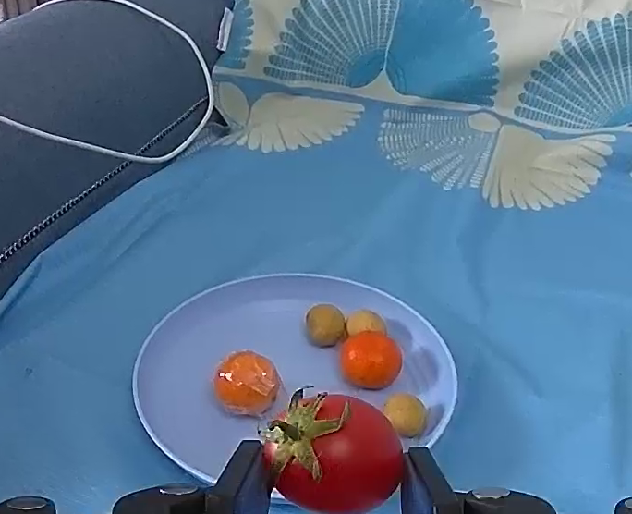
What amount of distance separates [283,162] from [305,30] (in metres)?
0.17

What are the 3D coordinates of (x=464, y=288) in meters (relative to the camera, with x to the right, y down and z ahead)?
(0.112, 0.024, 0.517)

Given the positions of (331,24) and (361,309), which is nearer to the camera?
(361,309)

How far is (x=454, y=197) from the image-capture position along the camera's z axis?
0.61 metres

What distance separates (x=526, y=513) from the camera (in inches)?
3.46

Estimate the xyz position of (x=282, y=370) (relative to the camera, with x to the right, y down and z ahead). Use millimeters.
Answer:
(-22, 72, 438)

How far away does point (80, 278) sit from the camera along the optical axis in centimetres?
52.6

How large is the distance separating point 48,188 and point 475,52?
455 millimetres

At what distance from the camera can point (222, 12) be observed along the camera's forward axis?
2.473ft

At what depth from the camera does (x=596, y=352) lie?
453 mm

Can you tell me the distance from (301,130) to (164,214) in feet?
0.68

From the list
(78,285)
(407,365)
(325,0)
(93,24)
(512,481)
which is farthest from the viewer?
(325,0)

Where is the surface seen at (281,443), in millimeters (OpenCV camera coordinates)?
(-7, 35, 128)

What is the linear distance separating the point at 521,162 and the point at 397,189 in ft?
0.44

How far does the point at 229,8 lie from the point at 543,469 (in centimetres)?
61.4

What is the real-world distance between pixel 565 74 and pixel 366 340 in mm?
422

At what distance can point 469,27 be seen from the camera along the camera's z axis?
2.305ft

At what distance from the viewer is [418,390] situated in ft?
1.38

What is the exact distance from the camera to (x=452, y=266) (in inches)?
21.13

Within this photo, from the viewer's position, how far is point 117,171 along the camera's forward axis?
60.8 centimetres

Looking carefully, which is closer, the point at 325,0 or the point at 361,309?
the point at 361,309

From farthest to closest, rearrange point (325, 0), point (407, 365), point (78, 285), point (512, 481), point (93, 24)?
point (325, 0)
point (93, 24)
point (78, 285)
point (407, 365)
point (512, 481)

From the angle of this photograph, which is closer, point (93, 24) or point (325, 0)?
point (93, 24)
